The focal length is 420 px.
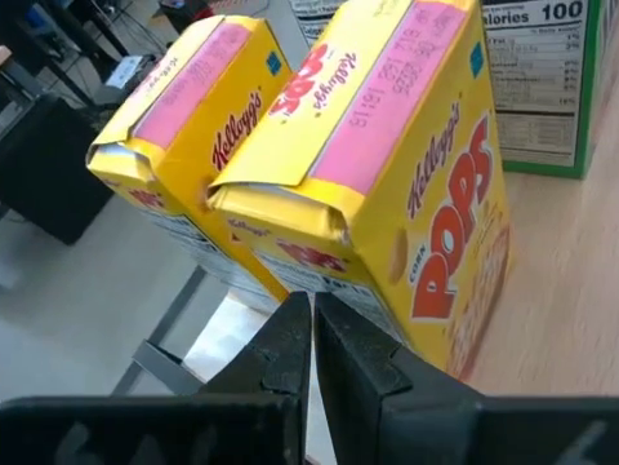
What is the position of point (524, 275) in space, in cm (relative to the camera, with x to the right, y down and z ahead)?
(8.8, 1.8, 18.0)

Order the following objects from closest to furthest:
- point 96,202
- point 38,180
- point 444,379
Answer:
point 444,379, point 38,180, point 96,202

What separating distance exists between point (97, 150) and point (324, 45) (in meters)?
0.083

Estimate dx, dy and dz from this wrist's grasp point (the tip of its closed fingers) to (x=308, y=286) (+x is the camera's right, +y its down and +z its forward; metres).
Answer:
(-0.001, -0.006, 0.002)

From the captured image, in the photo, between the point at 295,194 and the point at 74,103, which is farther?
the point at 74,103

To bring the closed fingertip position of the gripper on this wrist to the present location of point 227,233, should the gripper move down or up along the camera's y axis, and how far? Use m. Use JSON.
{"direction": "up", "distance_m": 0.020}

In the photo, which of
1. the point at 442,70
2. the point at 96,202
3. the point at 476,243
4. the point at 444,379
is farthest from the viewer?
the point at 96,202

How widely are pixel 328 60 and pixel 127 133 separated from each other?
0.065 meters

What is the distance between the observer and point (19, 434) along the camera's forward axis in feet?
0.110

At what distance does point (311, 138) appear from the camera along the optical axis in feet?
0.281

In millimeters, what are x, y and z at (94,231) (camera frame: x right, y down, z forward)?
(-1120, -3, 2086)

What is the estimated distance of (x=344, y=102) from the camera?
0.291 ft

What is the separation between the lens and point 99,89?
278.0 centimetres

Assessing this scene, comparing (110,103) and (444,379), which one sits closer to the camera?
(444,379)

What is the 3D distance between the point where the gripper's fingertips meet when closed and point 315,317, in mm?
15

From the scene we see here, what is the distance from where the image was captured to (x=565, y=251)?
7.08 inches

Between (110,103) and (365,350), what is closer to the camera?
(365,350)

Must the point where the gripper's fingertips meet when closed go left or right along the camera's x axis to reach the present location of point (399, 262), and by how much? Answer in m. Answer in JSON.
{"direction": "right", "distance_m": 0.019}

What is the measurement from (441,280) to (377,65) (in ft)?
0.197

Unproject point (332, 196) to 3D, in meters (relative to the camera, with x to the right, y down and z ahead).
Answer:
(0.004, -0.006, 0.077)

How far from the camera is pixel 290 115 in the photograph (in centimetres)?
9.3

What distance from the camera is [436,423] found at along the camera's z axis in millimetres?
43

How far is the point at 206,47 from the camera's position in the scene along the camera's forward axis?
138mm

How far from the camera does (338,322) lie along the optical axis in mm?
85

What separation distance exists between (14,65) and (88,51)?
1142mm

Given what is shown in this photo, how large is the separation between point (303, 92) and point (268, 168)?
0.023 m

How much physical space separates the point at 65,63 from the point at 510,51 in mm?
3929
